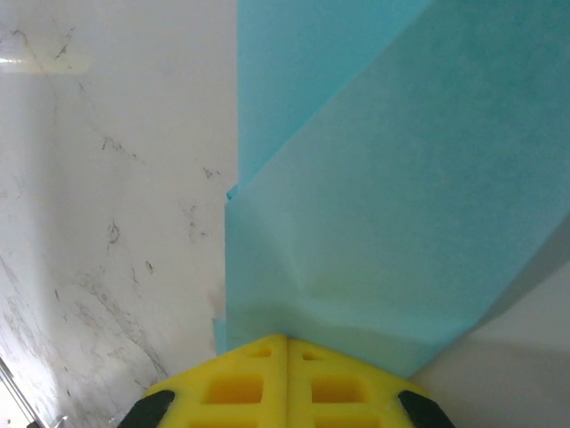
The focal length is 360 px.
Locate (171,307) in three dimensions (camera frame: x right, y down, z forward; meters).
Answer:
(-0.041, 0.034, 0.130)

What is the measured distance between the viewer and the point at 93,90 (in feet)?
0.413

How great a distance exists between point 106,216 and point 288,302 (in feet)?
0.309

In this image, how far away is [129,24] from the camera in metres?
0.102

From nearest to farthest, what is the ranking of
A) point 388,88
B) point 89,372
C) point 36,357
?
point 388,88 < point 89,372 < point 36,357

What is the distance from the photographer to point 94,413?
0.244 m

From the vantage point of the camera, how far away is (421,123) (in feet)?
0.202

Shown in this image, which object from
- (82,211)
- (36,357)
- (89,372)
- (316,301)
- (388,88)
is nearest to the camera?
(388,88)

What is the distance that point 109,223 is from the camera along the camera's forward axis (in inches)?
5.74

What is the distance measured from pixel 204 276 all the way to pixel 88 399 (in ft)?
0.662

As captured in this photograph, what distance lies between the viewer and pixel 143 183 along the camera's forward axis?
0.120 m

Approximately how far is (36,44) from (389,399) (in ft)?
0.587

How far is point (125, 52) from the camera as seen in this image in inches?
4.22

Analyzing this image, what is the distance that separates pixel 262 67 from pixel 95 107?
0.082 meters

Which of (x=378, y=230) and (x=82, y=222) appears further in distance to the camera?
(x=82, y=222)

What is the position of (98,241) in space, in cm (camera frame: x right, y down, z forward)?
(-8.2, 1.2, 15.8)

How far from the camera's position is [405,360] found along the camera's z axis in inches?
2.88

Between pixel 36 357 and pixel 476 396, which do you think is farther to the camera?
pixel 36 357

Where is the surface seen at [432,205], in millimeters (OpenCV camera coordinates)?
(27, -1, 64)

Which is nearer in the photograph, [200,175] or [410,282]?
[410,282]

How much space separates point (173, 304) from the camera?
128mm

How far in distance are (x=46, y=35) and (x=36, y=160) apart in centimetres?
7.3

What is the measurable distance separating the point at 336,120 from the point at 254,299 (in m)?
0.054
